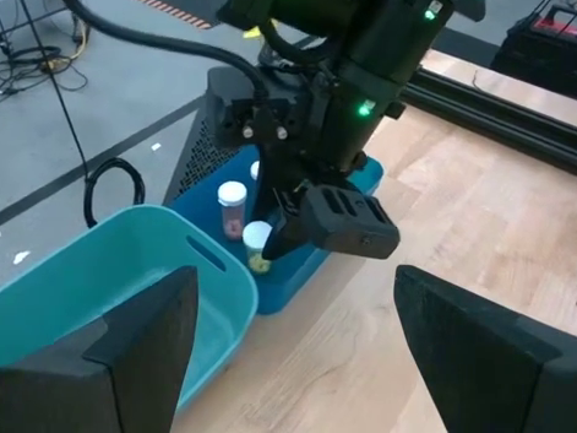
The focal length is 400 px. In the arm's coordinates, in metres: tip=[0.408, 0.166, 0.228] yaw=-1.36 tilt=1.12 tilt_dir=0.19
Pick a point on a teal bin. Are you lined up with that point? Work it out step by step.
Teal bin: pixel (77, 297)
Where the gripper would land, going straight down: below the image
Gap right in the image ≈ -0.157 m
Gap up in the image ≈ 0.114 m
Image right, in the arm's axes = (cos(yaw), sin(yaw)) = (cos(-1.36), sin(-1.36)) = (0.209, -0.978)
Image up, in the arm's axes = (-sin(yaw), cos(yaw)) = (0.978, 0.209)
Move = gap right × image right + gap up × image up = -0.157 × (0.209, -0.978) + 0.114 × (0.978, 0.209) = (0.079, 0.177) m
Goal = tip + move = (0.408, 0.166) + (0.079, 0.177) = (0.487, 0.343) m
Length of the move = √(0.079² + 0.177²) = 0.194 m
Lined up (within 0.02 m)? 0.194 ≥ 0.02, so no
